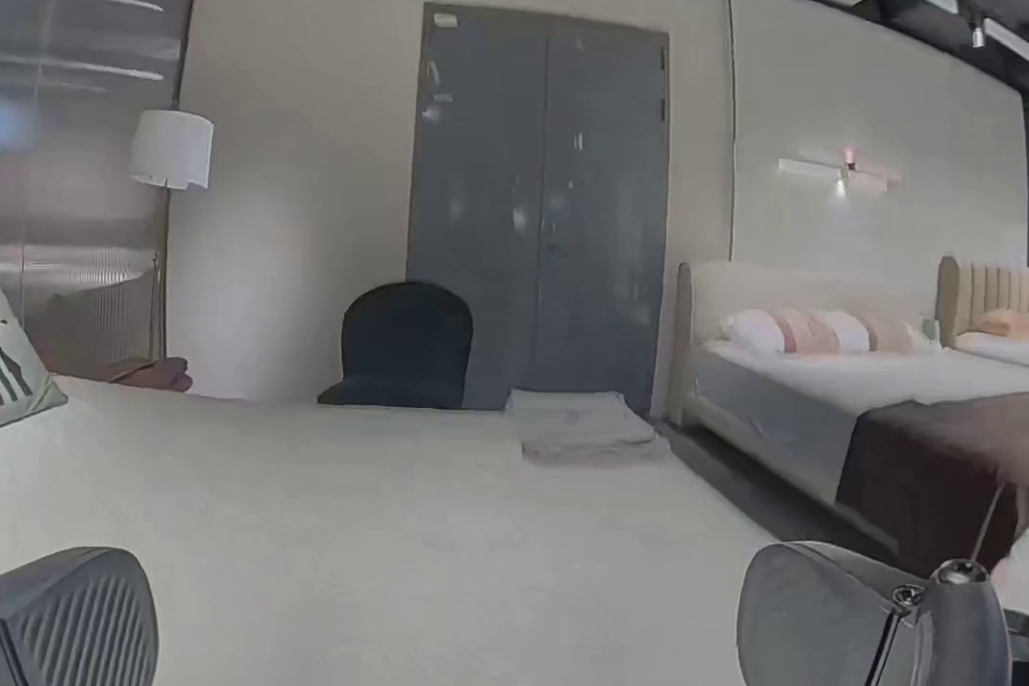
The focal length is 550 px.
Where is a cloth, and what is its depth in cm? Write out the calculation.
Pixel: (558, 425)
Edges: (512, 426), (654, 430)
Apparent size = √((654 − 512)² + (430 − 426)²) = 142 px
Real size ≈ 31.2 cm
Depth = focal length × real size / apparent size = 550 × 31.2 / 142 = 120.8 cm
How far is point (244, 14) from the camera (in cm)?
271.7
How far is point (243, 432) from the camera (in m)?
1.084
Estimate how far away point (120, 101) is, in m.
2.174
